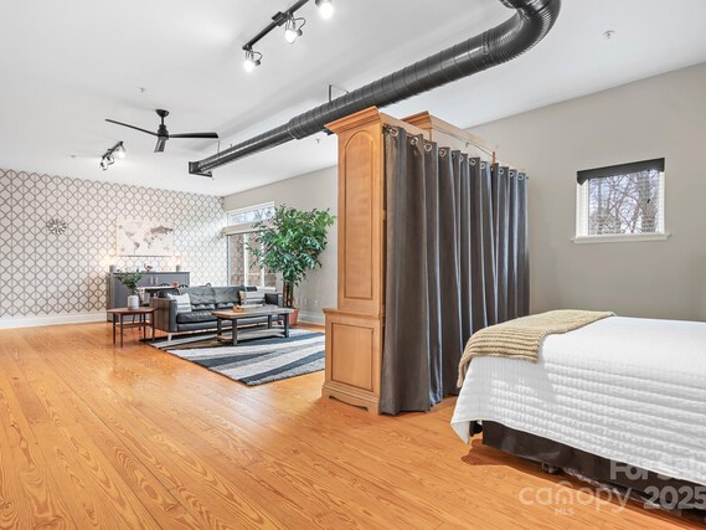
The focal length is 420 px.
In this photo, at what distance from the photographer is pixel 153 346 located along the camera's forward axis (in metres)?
5.79

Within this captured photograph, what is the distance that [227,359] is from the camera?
16.2 ft

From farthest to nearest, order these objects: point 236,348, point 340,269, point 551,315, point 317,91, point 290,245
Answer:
1. point 290,245
2. point 236,348
3. point 317,91
4. point 340,269
5. point 551,315

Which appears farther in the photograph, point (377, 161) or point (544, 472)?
point (377, 161)

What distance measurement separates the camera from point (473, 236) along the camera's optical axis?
3.97m

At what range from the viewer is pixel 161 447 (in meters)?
2.51

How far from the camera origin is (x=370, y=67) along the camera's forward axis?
4.05 m

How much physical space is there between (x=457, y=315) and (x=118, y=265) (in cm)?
812

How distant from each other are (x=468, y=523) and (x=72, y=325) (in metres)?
8.65

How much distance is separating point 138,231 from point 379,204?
7.95 metres

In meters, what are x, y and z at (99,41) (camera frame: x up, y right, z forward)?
(1.90, -2.16, 3.49)

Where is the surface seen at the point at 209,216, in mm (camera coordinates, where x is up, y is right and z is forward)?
(1246, -3712, 10616)

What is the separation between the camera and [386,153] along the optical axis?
3188mm

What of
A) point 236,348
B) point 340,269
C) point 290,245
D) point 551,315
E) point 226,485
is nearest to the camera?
point 226,485

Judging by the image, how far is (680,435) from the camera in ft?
5.96

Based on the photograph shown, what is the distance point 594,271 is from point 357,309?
2994 mm

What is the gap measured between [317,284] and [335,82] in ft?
15.3

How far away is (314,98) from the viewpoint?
188 inches

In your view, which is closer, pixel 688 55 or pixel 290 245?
pixel 688 55

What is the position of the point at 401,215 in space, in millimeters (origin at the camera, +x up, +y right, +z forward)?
(385, 373, 3239)

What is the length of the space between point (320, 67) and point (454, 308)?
2.61 metres

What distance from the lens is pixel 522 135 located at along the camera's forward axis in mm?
5275

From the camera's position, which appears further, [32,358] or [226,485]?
[32,358]
